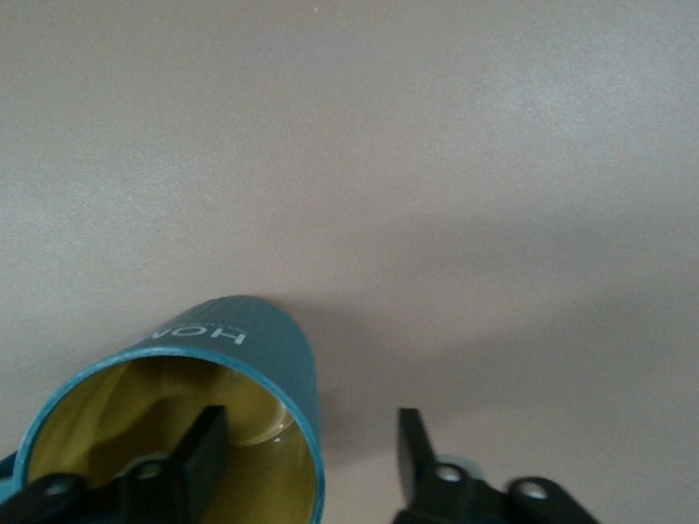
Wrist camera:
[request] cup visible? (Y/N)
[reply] Y
